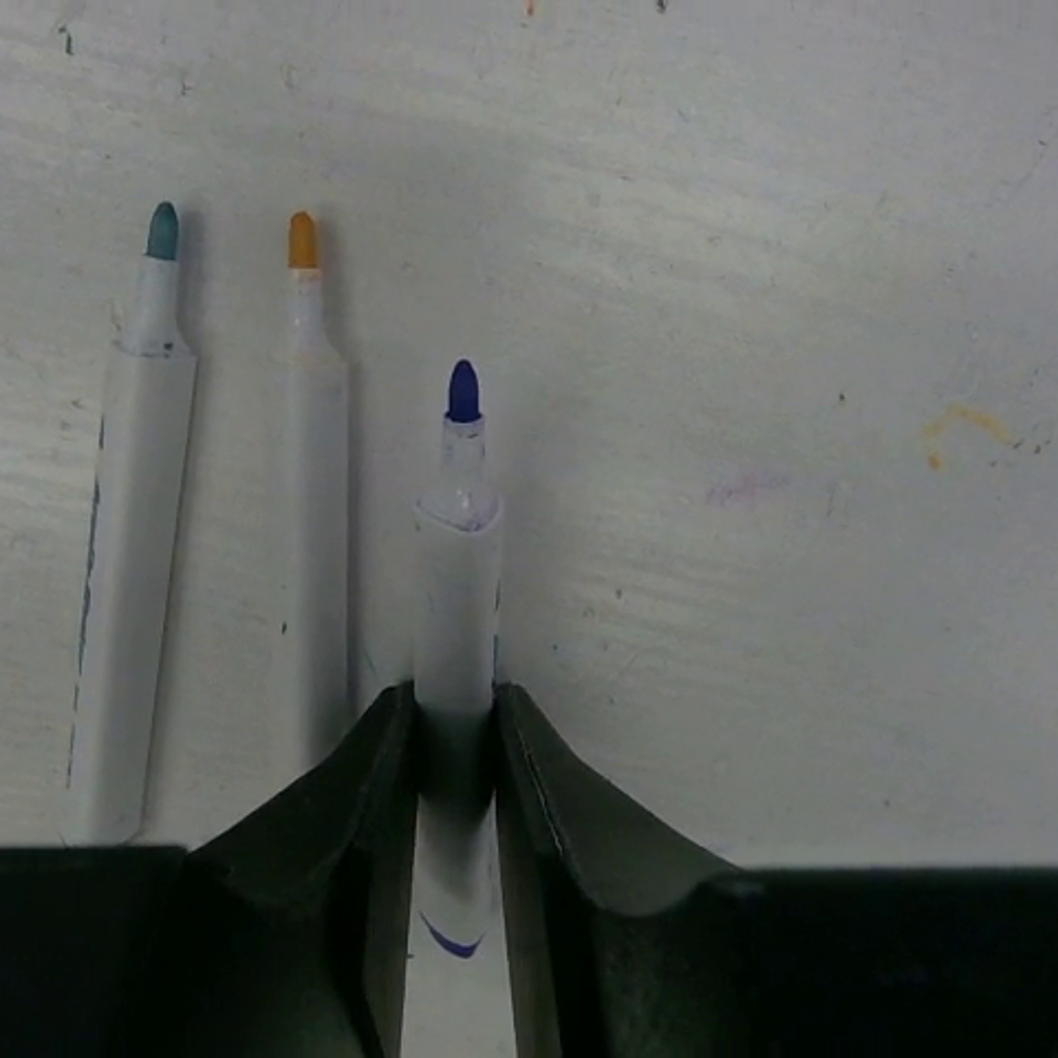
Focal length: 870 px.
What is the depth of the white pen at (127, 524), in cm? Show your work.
Actual span ~ 1.2 cm
Endpoints: (91, 520), (174, 530)
Span in pixels = sqrt((174 - 91)**2 + (530 - 520)**2) = 84 px
Depth = focal length * actual span / span in pixels = 870 * 1.2 / 84 = 12.4 cm
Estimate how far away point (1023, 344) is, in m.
0.135
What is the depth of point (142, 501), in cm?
12.9
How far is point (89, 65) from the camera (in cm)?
11.7
